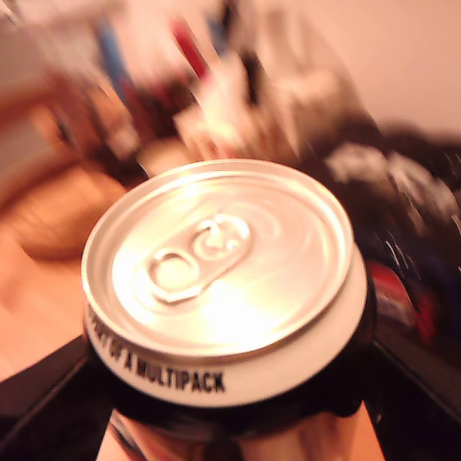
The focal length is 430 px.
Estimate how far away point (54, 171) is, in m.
0.872
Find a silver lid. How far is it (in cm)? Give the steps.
Position in the image: (222, 254)
Edge pixels: (82, 274), (351, 243)
Apparent span = √((351 - 82)² + (274 - 243)²) = 271 px
Physical span ≈ 5.0 cm
Distance = focal length × physical span / apparent span = 430 × 5.0 / 271 = 7.9 cm
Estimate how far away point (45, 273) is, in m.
0.642
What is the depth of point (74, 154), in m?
0.903
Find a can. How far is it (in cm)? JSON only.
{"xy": [229, 322], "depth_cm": 6.9}
